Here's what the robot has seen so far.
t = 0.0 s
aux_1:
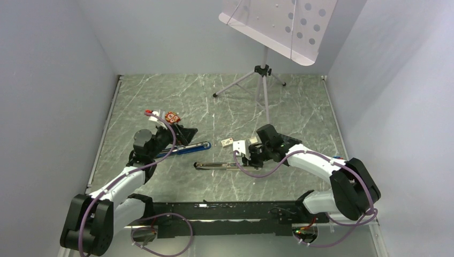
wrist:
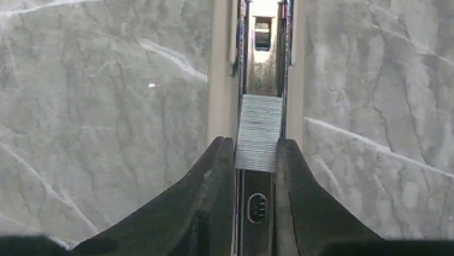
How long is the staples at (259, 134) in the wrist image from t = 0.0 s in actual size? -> 2.3 centimetres.
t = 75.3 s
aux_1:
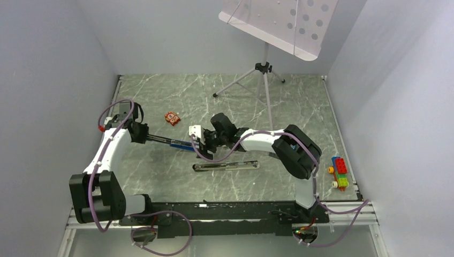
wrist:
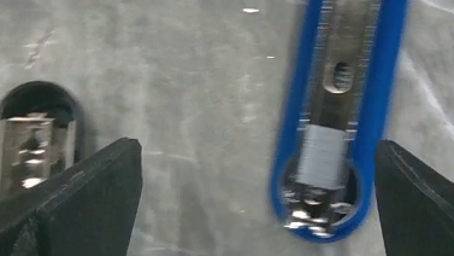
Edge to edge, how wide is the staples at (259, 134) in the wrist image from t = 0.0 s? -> 1.2 centimetres.
